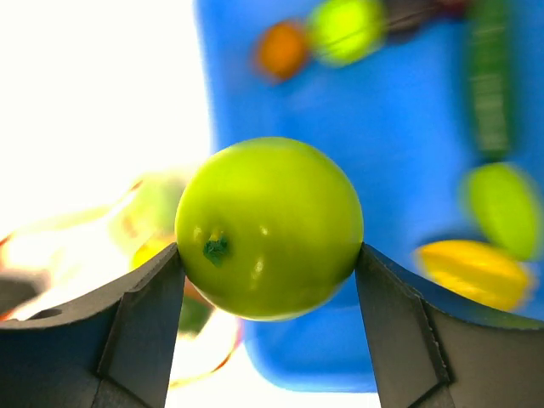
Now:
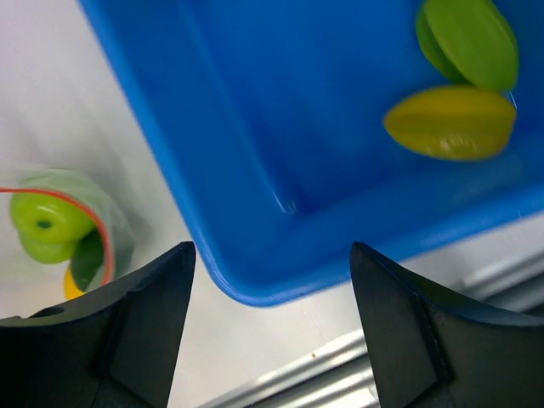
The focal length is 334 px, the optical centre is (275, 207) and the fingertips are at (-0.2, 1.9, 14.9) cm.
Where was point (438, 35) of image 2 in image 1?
[489, 204]
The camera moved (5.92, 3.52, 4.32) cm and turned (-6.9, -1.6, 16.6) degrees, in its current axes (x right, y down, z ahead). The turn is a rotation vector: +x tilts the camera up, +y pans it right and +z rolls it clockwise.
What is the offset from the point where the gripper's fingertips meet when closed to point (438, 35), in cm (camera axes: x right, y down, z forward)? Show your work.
In image 1: (489, 204)
Lens distortion: small
With the camera's turn undone = (489, 204) rotated by (6.9, 1.6, -16.6) degrees = (491, 99)
Disparity in y = 99 - 35 = 64 px
Pixels from centre = 99 - 207 = -108 px
Depth = (focal length · move down - pixels from centre · move ahead) / disparity = (334 · 3.52 - (-108) · 4.32) / 64 = (1175.68 - (-466.56)) / 64 = 1642.24 / 64 = 25.7 cm
Right of the camera ≈ 12.8 cm
Down from the camera ≈ -13.4 cm
From the fingertips = (right, down, depth) - fingertips = (12.8, -13.4, 25.7) - (-0.2, 1.9, 14.9) = (13.0, -15.3, 10.8) cm
Between the fingers? no
